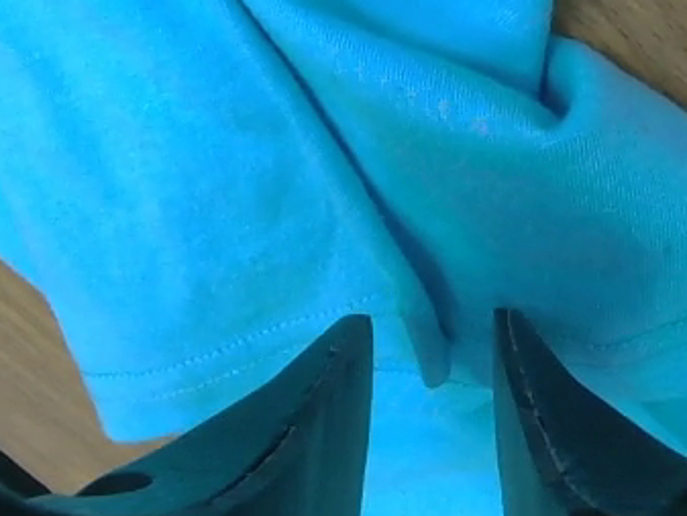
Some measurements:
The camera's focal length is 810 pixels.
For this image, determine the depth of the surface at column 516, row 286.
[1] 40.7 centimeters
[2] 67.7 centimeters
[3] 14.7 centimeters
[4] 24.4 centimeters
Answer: [3]
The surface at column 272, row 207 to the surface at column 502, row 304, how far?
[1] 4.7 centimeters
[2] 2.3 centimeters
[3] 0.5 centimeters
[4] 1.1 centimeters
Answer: [1]
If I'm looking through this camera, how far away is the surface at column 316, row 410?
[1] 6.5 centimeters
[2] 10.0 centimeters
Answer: [2]
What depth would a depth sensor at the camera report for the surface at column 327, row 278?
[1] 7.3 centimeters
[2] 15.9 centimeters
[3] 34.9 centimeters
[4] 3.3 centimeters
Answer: [2]
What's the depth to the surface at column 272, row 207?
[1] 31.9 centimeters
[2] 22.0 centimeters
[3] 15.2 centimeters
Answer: [3]
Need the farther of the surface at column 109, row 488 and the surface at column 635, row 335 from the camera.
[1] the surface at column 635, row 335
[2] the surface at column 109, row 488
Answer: [1]
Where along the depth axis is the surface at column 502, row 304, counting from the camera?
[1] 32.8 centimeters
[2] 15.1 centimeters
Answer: [2]
